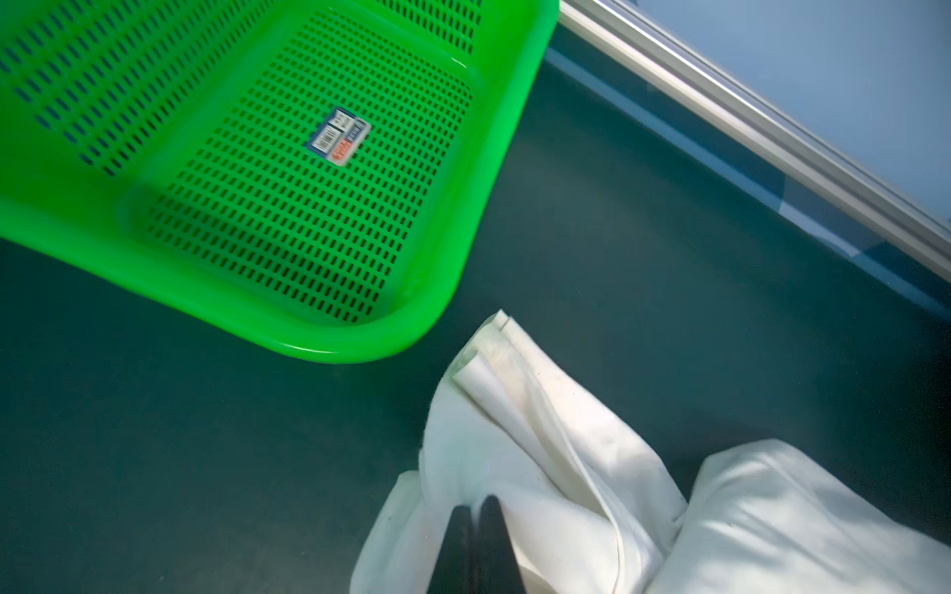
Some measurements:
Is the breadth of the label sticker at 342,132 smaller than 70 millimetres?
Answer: Yes
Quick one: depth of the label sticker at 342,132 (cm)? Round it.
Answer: About 29 centimetres
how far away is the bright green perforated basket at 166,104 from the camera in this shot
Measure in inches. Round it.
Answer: About 10 inches
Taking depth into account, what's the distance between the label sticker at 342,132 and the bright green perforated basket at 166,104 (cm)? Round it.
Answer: About 12 centimetres
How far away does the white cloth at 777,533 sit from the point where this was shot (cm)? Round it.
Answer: About 23 centimetres
